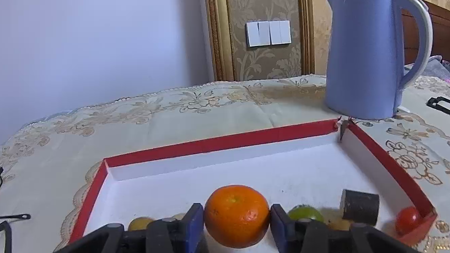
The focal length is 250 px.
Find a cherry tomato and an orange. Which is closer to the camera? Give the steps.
Cherry tomato: at (408, 218), depth ≈ 17.4 cm
Orange: at (236, 212), depth ≈ 13.2 cm
Comparison: 13.2 < 17.4
Closer to the camera: orange
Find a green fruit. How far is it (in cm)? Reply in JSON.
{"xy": [299, 212], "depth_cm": 19.0}
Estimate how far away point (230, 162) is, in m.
0.304
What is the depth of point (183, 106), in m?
0.488
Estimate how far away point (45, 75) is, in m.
0.690
